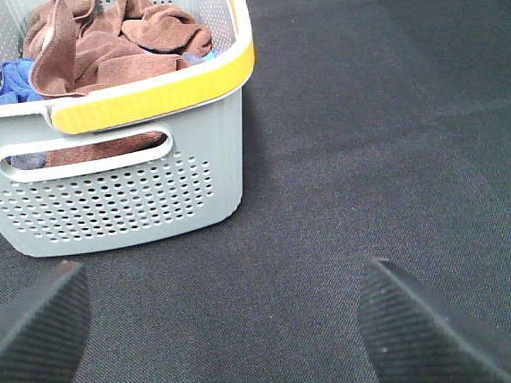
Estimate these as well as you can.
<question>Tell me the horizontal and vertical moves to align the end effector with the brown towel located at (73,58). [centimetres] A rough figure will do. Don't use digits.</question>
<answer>left by thirteen centimetres / up by three centimetres</answer>
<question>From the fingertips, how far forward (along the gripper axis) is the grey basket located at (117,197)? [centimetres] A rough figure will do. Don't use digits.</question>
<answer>twenty-three centimetres</answer>
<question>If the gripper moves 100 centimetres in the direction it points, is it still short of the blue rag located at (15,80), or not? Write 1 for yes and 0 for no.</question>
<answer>0</answer>
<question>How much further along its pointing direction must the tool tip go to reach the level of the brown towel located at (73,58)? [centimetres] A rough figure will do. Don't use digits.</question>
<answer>thirty-three centimetres</answer>
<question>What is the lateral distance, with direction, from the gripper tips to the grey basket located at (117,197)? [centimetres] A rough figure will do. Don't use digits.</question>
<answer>left by eight centimetres</answer>
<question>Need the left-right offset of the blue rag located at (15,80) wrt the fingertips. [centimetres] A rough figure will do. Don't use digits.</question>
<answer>left by twenty-two centimetres</answer>
